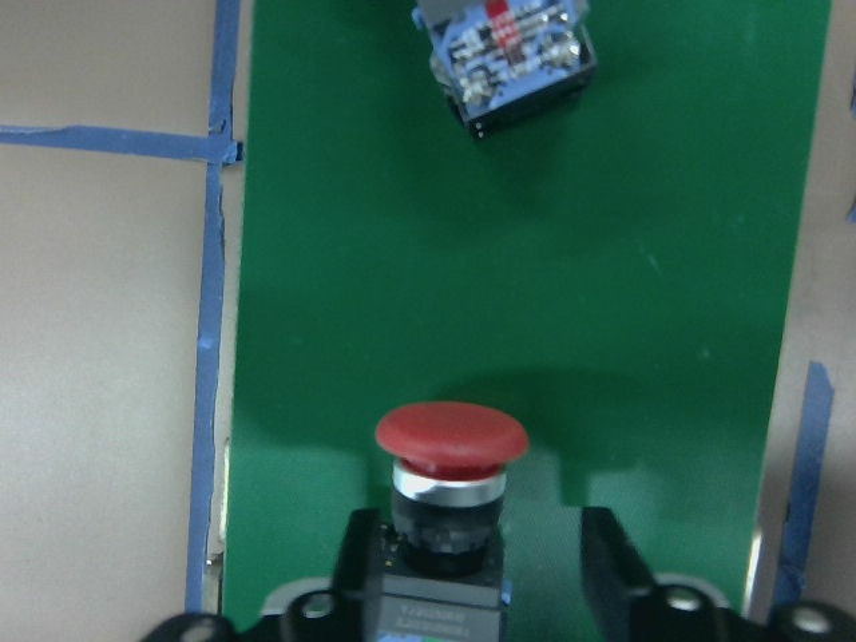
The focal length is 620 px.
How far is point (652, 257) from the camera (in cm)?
16.6
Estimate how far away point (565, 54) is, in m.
0.152
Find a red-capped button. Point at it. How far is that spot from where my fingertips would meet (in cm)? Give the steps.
Where the fingertips would meet: at (479, 545), depth ~ 16.0 cm
Red-capped button: at (447, 440), depth ~ 14.6 cm
Ahead = object depth - fingertip depth = 14.6 - 16.0 = -1.4 cm
Right of the fingertips ~ -0.9 cm
Down from the fingertips ~ -3.0 cm
Total distance = sqrt(ahead**2 + right**2 + down**2) = sqrt((-1.4)**2 + (-0.9)**2 + (-3.0)**2) = 3.4 cm
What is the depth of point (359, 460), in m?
0.179
